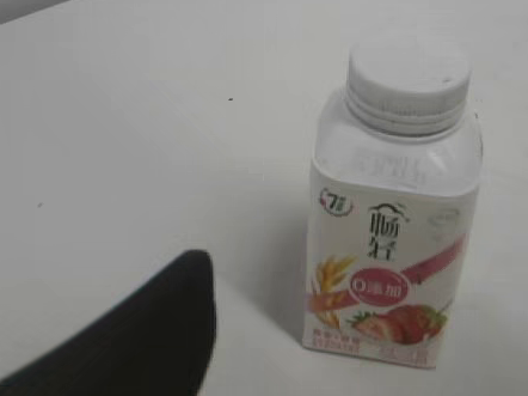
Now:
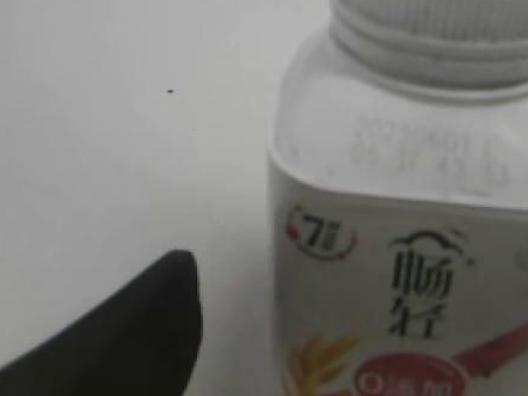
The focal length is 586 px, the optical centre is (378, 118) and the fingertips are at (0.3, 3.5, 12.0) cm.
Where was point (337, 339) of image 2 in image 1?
[342, 258]
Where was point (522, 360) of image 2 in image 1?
[437, 275]
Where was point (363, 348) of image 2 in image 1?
[355, 264]
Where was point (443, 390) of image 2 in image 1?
[397, 291]
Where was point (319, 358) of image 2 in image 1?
[332, 269]
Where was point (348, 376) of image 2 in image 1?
[347, 280]
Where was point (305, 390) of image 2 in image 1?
[324, 289]
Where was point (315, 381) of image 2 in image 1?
[330, 283]
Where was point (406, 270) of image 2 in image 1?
[376, 223]
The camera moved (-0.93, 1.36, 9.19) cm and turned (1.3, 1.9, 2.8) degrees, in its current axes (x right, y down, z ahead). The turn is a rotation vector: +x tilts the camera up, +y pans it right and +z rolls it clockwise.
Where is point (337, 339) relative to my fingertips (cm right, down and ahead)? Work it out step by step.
Same point in image 1: (342, 258)
Lens distortion: small
Without the rotation = (342, 258) rotated by (-1.3, -1.9, -2.8) degrees = (329, 275)
Disparity in y = 275 - 339 = -64 px
Pixels from centre = 275 - 118 = 157 px
Depth = (focal length * move down - pixels from centre * move ahead) / disparity = (586 * 1.36 - 157 * 9.19) / (-64) = (796.96 - 1442.83) / (-64) = -645.87 / (-64) = 10.1 cm
Right of the camera = (x - centre x) * depth / focal length = (337 - 378) * 10.1 / 586 = -0.7 cm
Down from the camera = (y - centre y) * depth / focal length = (339 - 118) * 10.1 / 586 = 3.8 cm
From the fingertips = (right, down, depth) - fingertips = (-0.7, 3.8, 10.1) - (0.3, 3.5, 12.0) = (-1.0, 0.3, -1.9) cm
Between the fingers? yes
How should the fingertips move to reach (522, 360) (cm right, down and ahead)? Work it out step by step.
Same point in image 1: (437, 275)
Lens distortion: small
Without the rotation = (437, 275) rotated by (-1.3, -1.9, -2.8) degrees = (426, 286)
Disparity in x = 426 - 522 = -96 px
Pixels from centre = 426 - 378 = 48 px
Depth = (focal length * move right - pixels from centre * move ahead) / disparity = (586 * (-0.93) - 48 * 9.19) / (-96) = (-544.98 - 441.12) / (-96) = -986.1 / (-96) = 10.3 cm
Right of the camera = (x - centre x) * depth / focal length = (522 - 378) * 10.3 / 586 = 2.5 cm
Down from the camera = (y - centre y) * depth / focal length = (360 - 118) * 10.3 / 586 = 4.3 cm
From the fingertips = (right, down, depth) - fingertips = (2.5, 4.3, 10.3) - (0.3, 3.5, 12.0) = (2.2, 0.8, -1.7) cm
Between the fingers? maybe
